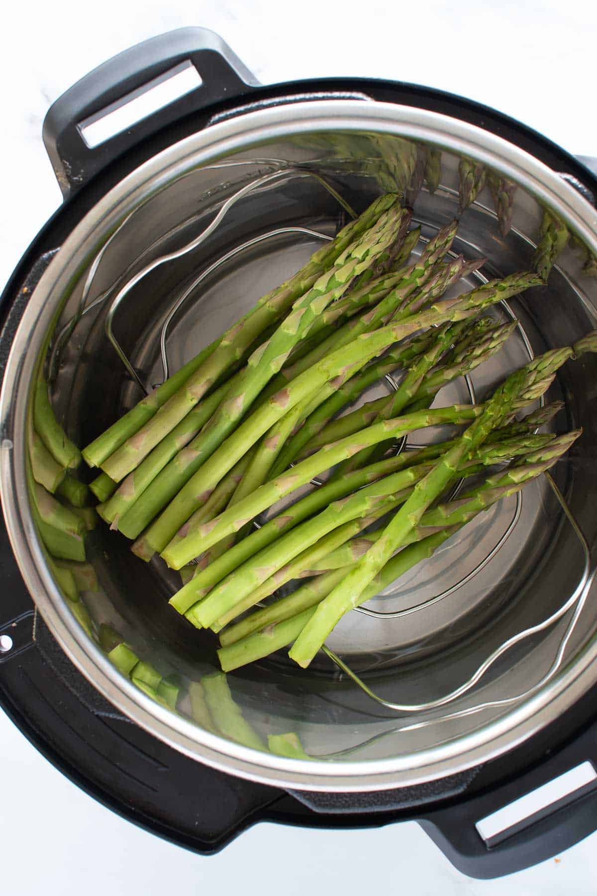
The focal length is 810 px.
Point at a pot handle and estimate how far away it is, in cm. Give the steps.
Position in the image: (133, 92)
Edges: (49, 153), (229, 48)
Span in pixels = √((229 − 49)² + (153 − 48)²) = 208 px
True span ≈ 7.0 cm
Depth = focal length × true span / span in pixels = 810 × 7.0 / 208 = 27.3 cm
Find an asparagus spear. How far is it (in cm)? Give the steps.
Position in the image: (288, 401)
Edges: (124, 530), (525, 273)
Span in pixels = √((525 − 124)² + (530 − 273)²) = 476 px
True span ≈ 19.5 cm
Depth = focal length × true span / span in pixels = 810 × 19.5 / 476 = 33.2 cm
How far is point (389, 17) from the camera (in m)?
0.40
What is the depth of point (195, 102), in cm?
27.0
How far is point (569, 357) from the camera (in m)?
0.37
